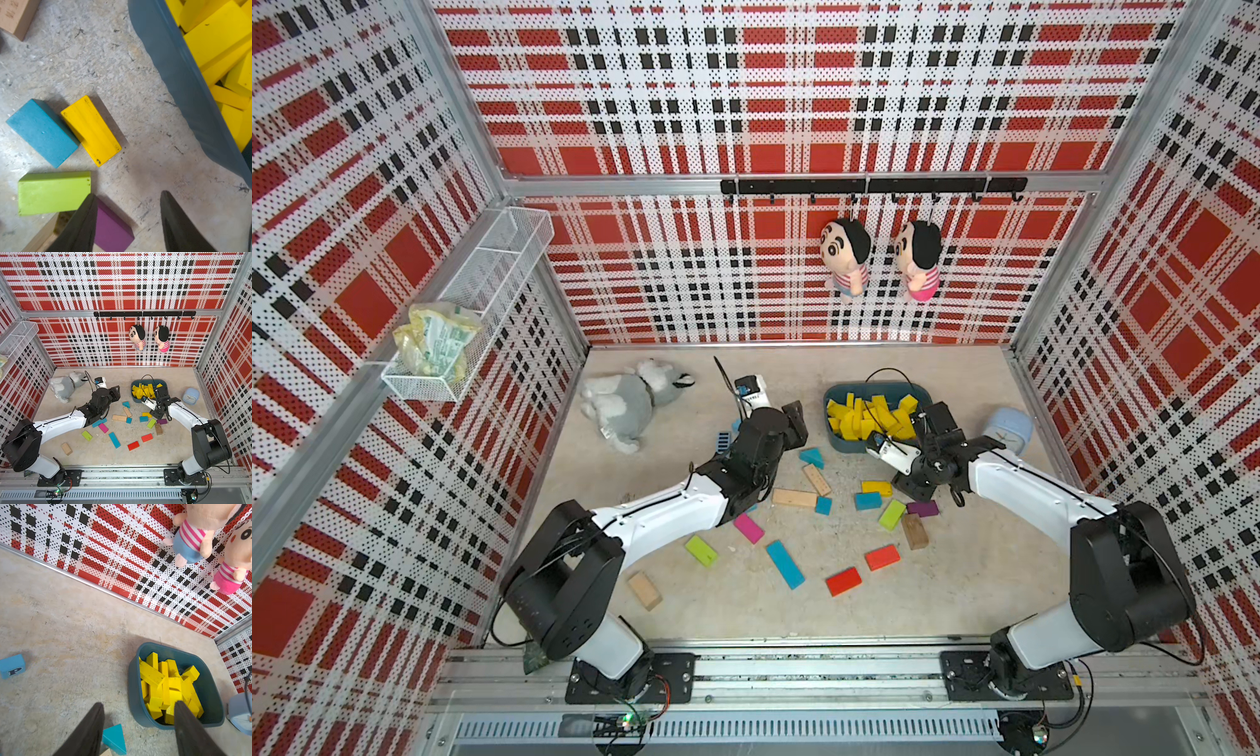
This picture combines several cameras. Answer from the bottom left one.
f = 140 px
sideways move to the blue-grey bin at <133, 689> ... left: 1 cm
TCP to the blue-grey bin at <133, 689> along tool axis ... 13 cm
